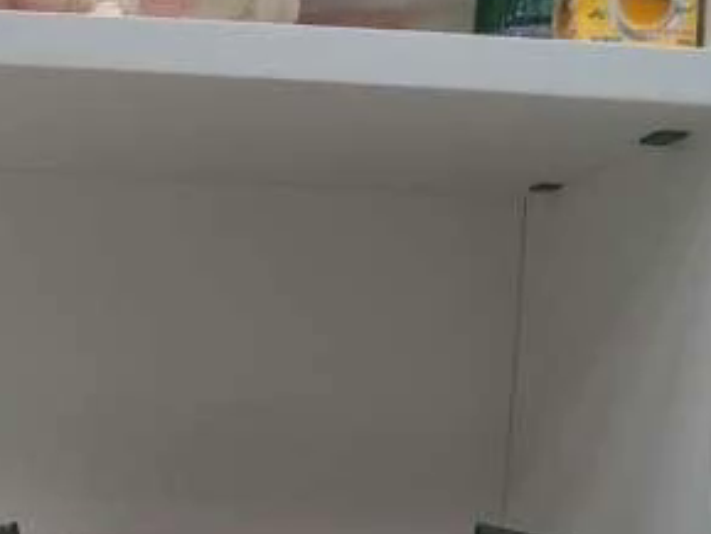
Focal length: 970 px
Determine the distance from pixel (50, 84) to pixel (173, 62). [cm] about 5.1 centimetres
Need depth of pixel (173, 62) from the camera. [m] about 0.305 metres
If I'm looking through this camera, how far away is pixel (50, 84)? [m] about 0.325 metres
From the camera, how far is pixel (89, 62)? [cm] about 30.1 centimetres
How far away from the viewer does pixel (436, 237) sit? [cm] about 55.7 centimetres
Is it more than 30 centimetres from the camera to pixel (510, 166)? yes
